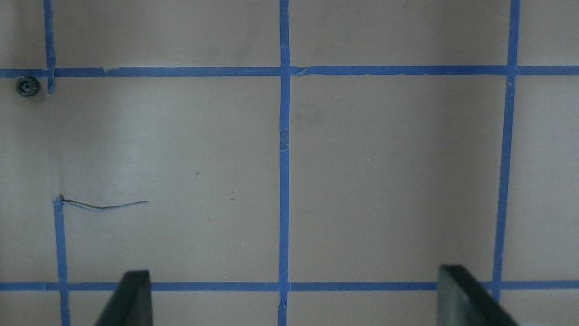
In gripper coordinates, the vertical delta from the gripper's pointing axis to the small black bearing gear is 1.9 inches up.
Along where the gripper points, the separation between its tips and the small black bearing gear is 13.3 inches.
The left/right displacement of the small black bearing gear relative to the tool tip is 10.1 inches left.
